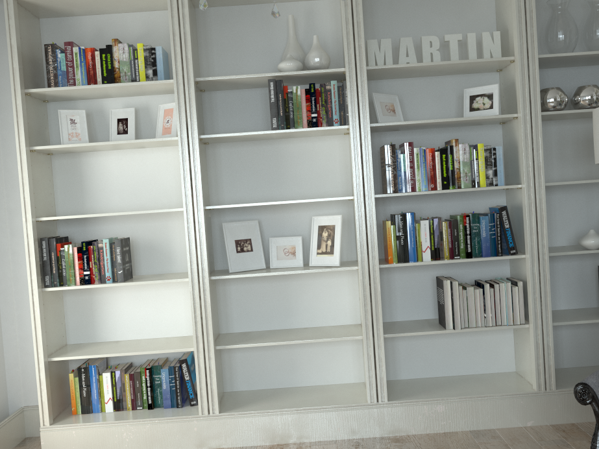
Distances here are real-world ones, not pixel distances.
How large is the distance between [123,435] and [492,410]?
212 cm

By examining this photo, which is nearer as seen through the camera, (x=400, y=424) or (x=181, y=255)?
(x=400, y=424)

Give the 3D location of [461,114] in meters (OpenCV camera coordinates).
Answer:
(1.02, -0.69, 3.62)

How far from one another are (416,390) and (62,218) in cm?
232

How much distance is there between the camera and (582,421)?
330cm

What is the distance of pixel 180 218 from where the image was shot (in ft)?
12.0

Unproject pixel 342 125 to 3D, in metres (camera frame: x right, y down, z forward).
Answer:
(0.25, -0.57, 3.32)

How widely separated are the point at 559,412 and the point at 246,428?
180 cm

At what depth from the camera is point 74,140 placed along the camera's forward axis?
136 inches

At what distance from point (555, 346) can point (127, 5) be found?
134 inches

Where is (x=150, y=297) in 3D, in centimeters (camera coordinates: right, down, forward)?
(-94, 46, 367)

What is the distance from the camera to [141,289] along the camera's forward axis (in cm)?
367

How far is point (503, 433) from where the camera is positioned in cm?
323

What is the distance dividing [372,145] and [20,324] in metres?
2.51

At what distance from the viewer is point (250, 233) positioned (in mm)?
3538

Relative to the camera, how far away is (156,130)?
137 inches

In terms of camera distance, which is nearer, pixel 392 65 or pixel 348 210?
pixel 392 65

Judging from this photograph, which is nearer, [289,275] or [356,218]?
[356,218]

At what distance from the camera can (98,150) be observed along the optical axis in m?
3.57

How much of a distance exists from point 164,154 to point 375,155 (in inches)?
52.4

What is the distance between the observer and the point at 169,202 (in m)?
3.65
